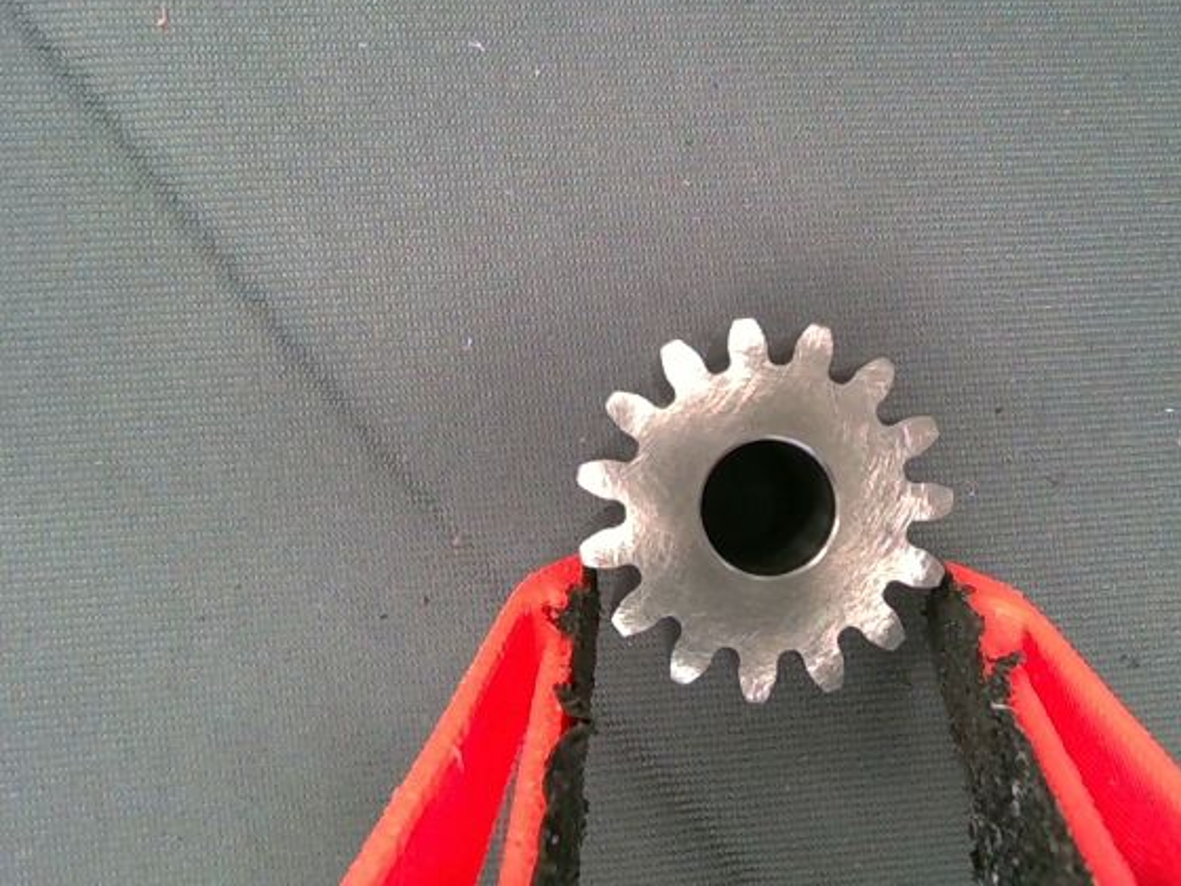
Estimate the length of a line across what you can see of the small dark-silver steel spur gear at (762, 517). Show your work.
Real size ≈ 4.0 cm
Edges: (746, 696), (777, 364)
Size in pixels = √((777 - 746)² + (696 - 364)²) = 333 px
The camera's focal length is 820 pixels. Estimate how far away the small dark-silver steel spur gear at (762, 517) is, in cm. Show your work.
Distance from the camera = focal length · real size / size in pixels = 820 · 4.0 / 333 = 9.8 cm
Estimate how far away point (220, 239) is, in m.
0.10
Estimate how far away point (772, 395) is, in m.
0.10
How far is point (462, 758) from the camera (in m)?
0.07
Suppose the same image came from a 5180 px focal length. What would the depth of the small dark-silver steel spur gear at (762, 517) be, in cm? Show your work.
Distance from the camera = focal length · real size / size in pixels = 5180 · 4.0 / 333 = 62.2 cm
